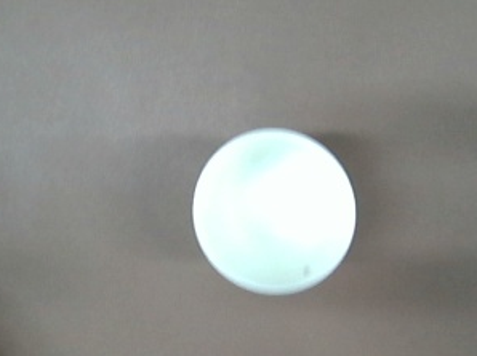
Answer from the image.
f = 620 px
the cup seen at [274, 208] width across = 7.8cm
